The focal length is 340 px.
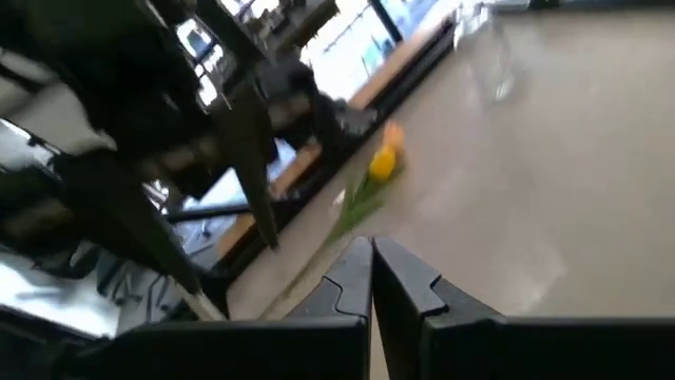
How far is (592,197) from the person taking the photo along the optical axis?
13.11 inches

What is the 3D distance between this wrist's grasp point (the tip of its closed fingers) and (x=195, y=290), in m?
0.090

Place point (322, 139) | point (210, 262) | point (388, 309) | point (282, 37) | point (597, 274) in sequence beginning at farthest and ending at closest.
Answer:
1. point (282, 37)
2. point (210, 262)
3. point (322, 139)
4. point (597, 274)
5. point (388, 309)

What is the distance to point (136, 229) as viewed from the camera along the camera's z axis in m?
0.156

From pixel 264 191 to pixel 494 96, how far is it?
0.437 meters

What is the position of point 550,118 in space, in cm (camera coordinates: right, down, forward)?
(25.4, -8.8, 41.7)

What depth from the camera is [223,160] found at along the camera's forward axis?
0.202 metres

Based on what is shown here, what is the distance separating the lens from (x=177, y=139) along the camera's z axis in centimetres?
18.7

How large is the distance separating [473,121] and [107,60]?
456mm

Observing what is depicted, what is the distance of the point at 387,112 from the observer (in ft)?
2.108

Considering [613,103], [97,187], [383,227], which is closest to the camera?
[97,187]

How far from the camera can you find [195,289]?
0.491ft

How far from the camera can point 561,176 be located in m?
0.365

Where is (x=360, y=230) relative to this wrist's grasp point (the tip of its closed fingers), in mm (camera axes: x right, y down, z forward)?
(14, 42, 403)

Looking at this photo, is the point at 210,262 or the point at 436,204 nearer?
the point at 436,204

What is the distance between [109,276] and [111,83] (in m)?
2.599

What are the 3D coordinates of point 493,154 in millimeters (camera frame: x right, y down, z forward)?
(193, -46, 440)

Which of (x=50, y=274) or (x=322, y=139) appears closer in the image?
(x=322, y=139)

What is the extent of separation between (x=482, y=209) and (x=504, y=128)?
0.129 metres

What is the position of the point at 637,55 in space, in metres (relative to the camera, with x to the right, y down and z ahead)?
(0.340, -0.156, 0.391)

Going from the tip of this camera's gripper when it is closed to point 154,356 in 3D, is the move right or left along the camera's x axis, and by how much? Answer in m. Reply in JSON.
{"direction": "left", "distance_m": 0.030}

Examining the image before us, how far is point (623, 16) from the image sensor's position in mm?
436

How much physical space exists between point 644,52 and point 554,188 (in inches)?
7.84

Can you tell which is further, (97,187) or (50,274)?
(50,274)

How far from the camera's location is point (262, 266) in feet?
2.029

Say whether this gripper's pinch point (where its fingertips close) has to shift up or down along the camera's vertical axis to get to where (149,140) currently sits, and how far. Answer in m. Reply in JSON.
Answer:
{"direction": "up", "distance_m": 0.045}

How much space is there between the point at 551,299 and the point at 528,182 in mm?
136
